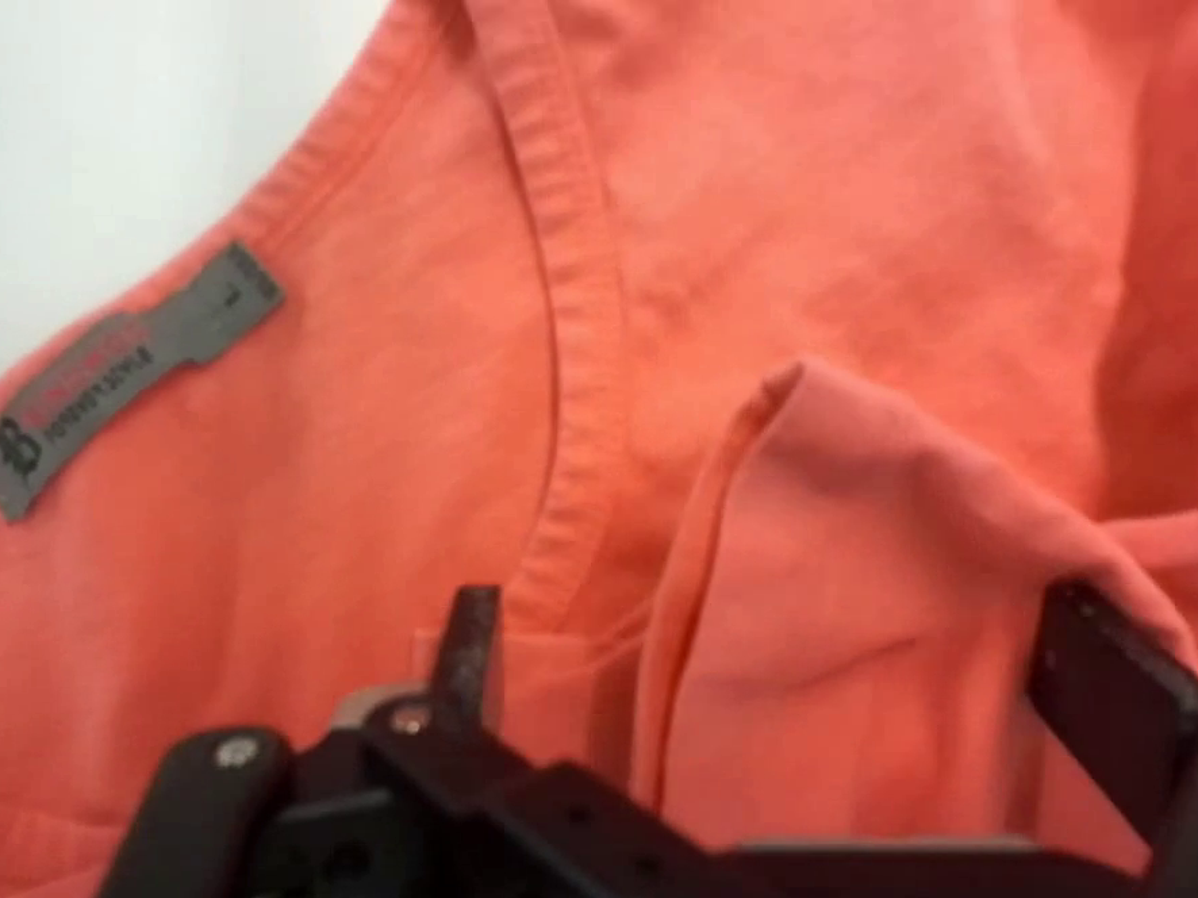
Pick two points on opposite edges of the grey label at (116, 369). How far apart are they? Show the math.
True size ~ 1.4 cm
Opposite edges: (85, 332), (139, 397)
Apparent size = sqrt((139 - 85)**2 + (397 - 332)**2) = 85 px
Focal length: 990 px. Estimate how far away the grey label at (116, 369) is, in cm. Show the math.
Distance from the camera = focal length * true size / apparent size = 990 * 1.4 / 85 = 16.3 cm
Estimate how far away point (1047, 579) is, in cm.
15.3
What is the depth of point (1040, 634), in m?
0.158
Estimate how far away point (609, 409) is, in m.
0.175
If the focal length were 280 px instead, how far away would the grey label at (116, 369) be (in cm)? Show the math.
Distance from the camera = focal length * true size / apparent size = 280 * 1.4 / 85 = 4.6 cm
